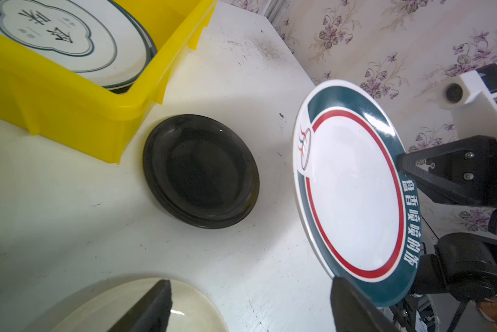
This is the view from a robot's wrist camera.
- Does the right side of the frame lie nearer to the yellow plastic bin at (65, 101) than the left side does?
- No.
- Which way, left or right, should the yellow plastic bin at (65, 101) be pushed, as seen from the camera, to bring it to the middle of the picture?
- Right.
